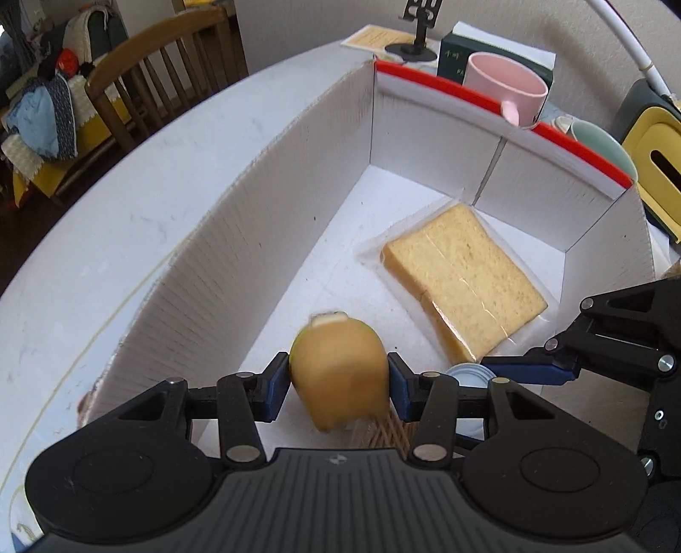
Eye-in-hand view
Question: Give a pixel on a white table, and its distance along the optical axis in mm. Answer "can't see it" if you can't see it.
Answer: x=106, y=238, 252 mm

Question: Give me the depth of the phone stand. A rough figure will do. Tell me briefly. Answer "can't see it" if you can't see it.
Answer: I'd estimate 361 mm.

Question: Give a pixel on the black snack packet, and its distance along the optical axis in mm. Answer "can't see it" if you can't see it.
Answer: can't see it

Question: Point to the dark green box. Answer "can't see it" if you can't see it.
Answer: x=458, y=55

Question: The point at x=340, y=235 — depth? A rough figure will do. Tell me briefly.
Answer: 242 mm or so.

